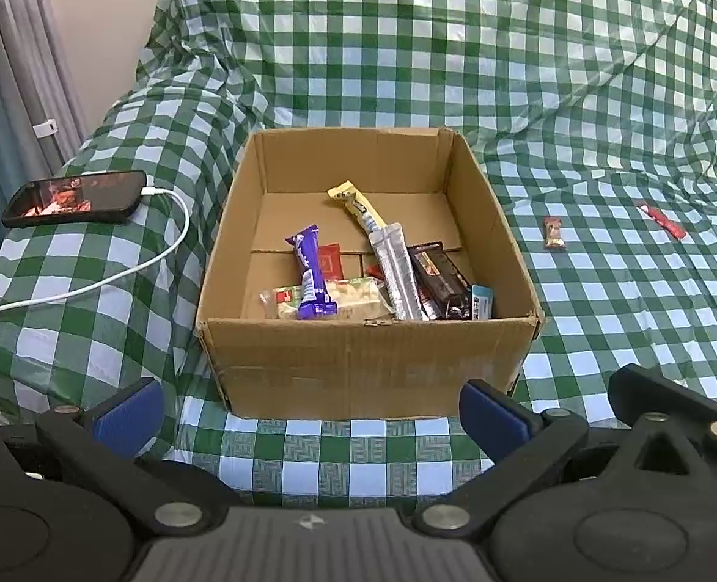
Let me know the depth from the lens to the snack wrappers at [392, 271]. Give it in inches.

It's about 19.4 in away.

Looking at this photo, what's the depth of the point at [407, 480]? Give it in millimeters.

Somewhere near 382 mm.

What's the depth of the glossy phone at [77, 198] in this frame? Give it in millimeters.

Close to 388 mm.

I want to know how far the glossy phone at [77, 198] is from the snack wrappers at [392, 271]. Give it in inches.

About 13.5 in.

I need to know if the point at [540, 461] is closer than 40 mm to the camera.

nope

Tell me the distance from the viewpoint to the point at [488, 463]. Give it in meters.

Depth: 0.390 m.

